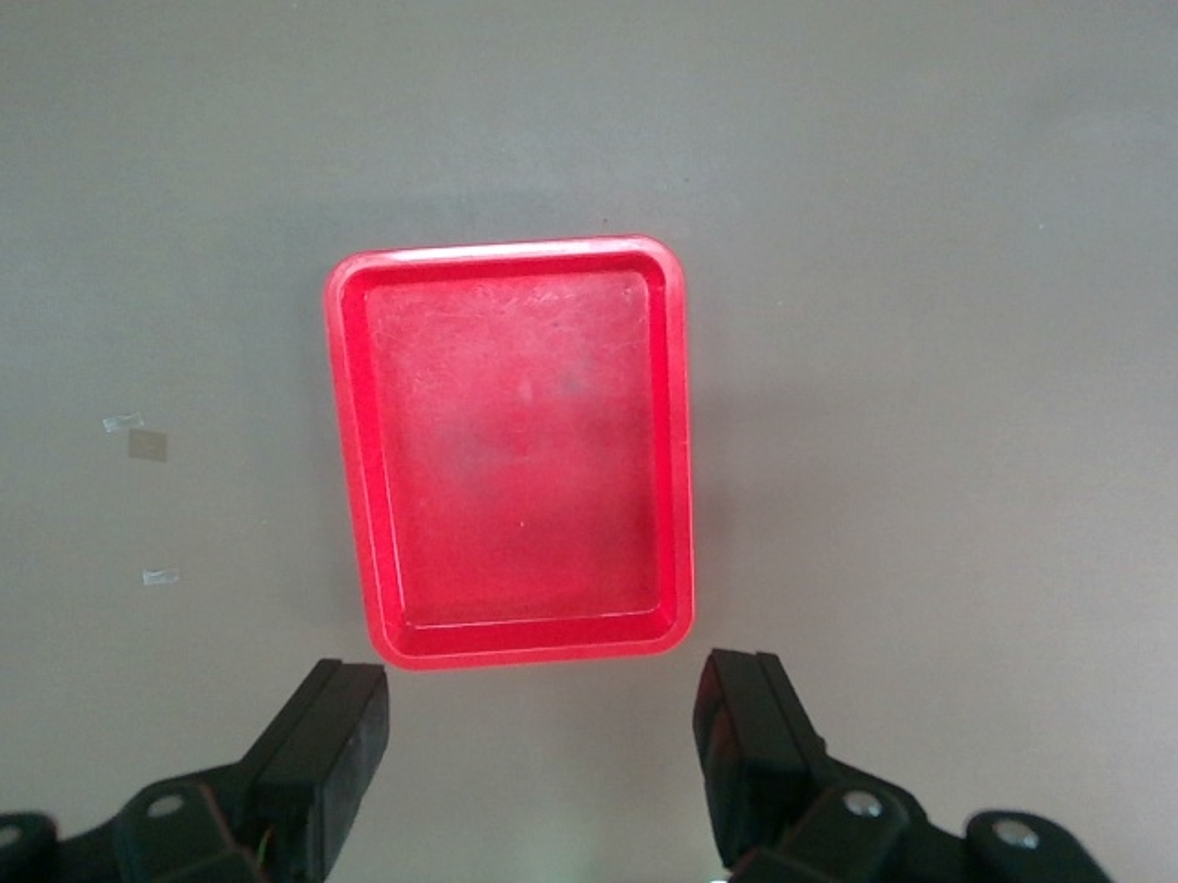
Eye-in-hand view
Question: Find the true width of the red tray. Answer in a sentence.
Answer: Measured across, the red tray comes to 10.4in.

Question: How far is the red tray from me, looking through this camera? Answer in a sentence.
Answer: The red tray is at a depth of 22.1in.

